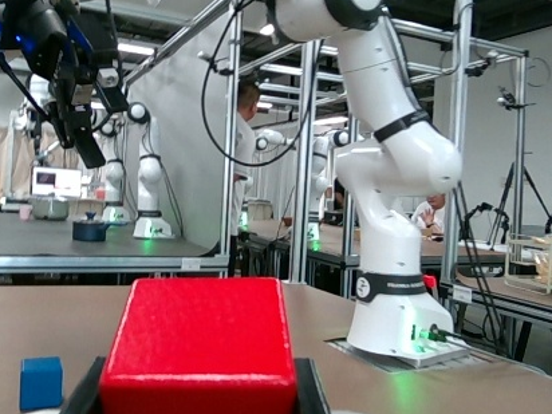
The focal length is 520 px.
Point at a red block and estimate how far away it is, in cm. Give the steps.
Pixel: (198, 375)
Endpoints: (101, 391), (295, 391)
Span in the image = 295 - 101 = 194 px
Physical span ~ 4.7 cm
Depth = focal length * physical span / span in the image = 520 * 4.7 / 194 = 12.6 cm
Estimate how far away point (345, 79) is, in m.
0.840
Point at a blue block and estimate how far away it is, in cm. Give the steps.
Pixel: (40, 377)
Endpoints: (20, 383), (62, 383)
Span in the image = 62 - 20 = 42 px
Physical span ~ 5.0 cm
Depth = focal length * physical span / span in the image = 520 * 5.0 / 42 = 61.9 cm
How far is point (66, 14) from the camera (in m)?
0.600
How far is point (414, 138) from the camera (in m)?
0.817
